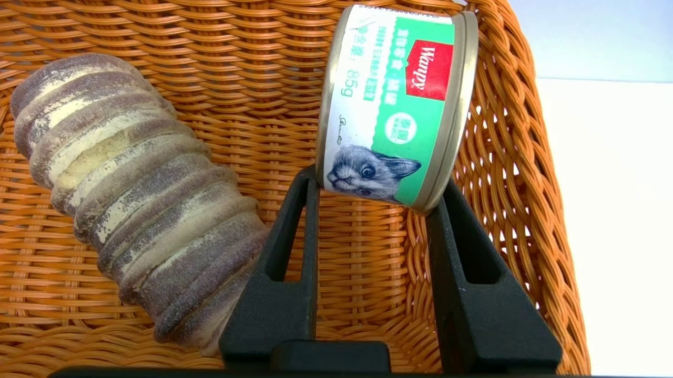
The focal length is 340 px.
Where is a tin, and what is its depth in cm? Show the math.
Pixel: (394, 104)
Edges: (323, 90), (465, 116)
Apparent size = √((465 − 323)² + (116 − 90)²) = 144 px
True size ≈ 4.2 cm
Distance = focal length × true size ÷ apparent size = 340 × 4.2 ÷ 144 = 9.9 cm
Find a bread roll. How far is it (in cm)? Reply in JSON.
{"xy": [136, 205], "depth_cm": 14.3}
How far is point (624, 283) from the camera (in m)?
0.223
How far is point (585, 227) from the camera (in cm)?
23.3
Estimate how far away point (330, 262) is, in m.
0.194
